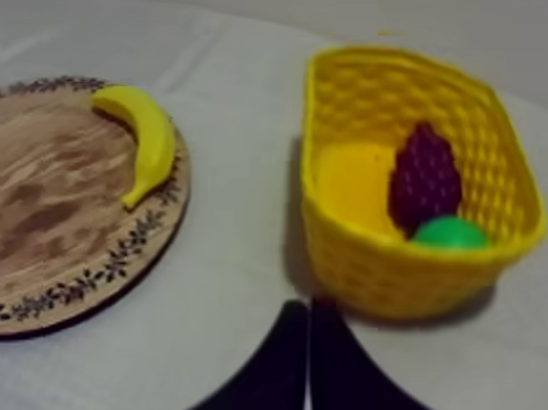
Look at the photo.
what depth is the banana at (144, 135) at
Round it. 42 centimetres
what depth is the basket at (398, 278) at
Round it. 31 centimetres
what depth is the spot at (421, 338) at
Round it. 36 centimetres
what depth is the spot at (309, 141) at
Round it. 33 centimetres
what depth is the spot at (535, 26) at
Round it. 54 centimetres
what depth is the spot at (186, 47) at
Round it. 58 centimetres
